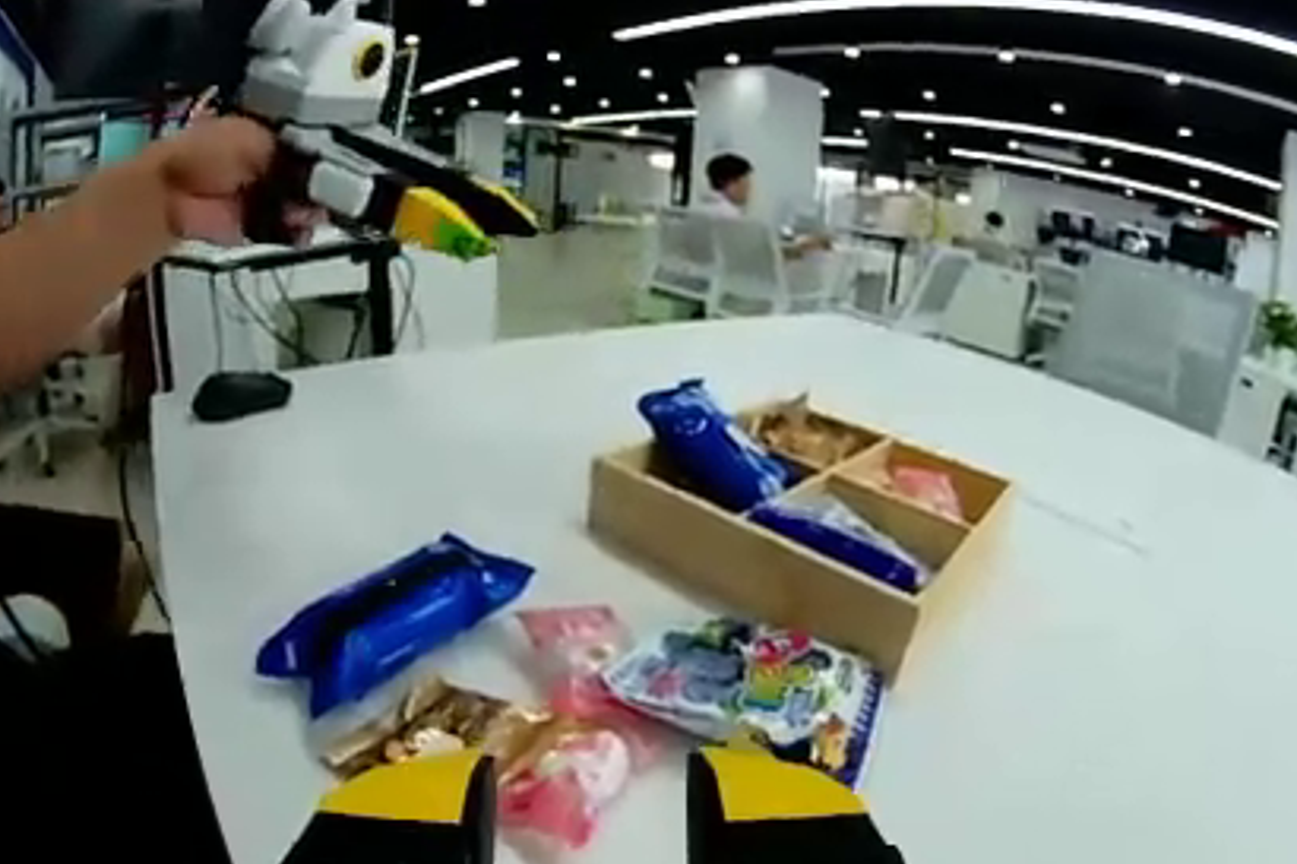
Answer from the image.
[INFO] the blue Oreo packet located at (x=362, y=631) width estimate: 38 millimetres.
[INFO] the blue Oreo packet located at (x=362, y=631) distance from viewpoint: 235 millimetres.
